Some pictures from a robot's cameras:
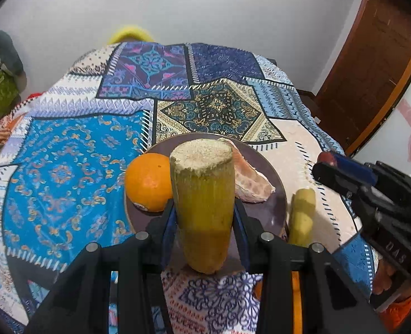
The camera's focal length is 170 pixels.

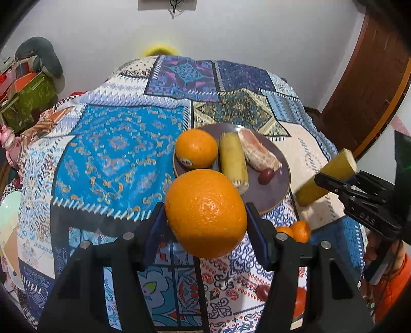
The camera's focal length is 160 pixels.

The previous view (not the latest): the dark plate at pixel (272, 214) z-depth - 0.19 m
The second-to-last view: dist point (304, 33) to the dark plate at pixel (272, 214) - 1.71 m
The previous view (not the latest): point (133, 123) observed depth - 0.25 m
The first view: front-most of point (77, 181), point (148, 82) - Point (77, 181)
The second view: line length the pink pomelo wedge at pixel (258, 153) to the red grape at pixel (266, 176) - 0.04 m
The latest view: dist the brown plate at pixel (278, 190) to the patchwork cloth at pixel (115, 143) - 0.27 m
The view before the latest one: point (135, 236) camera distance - 0.07 m
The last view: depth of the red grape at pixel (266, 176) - 0.23 m
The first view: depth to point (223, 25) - 0.91 m
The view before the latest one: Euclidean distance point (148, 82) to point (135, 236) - 0.34 m
